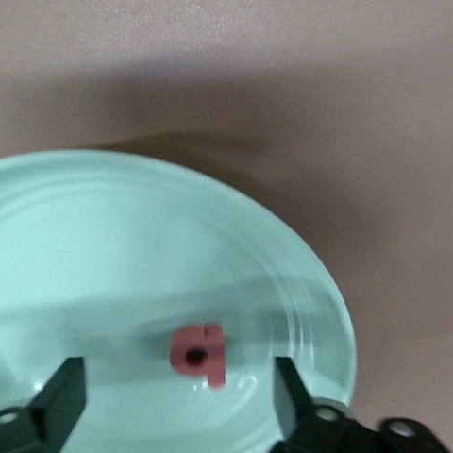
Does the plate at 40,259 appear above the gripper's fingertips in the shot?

Yes.

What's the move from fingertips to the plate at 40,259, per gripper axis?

It needs 54 mm to the left, 53 mm up and 17 mm back.

